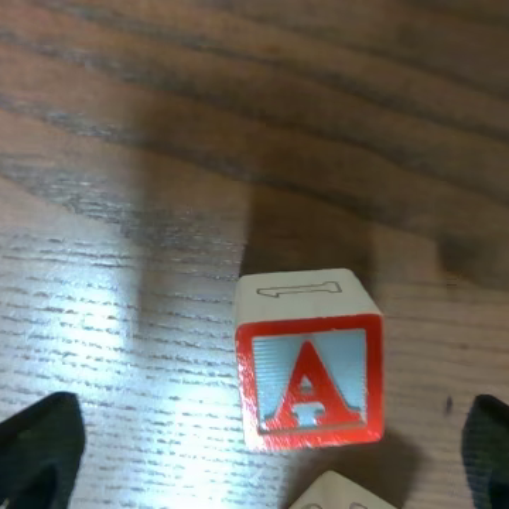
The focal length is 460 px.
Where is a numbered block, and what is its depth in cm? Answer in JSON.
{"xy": [308, 317], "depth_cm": 8.9}
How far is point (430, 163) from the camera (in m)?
0.11
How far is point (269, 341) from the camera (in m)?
0.09
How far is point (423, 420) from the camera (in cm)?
13.2
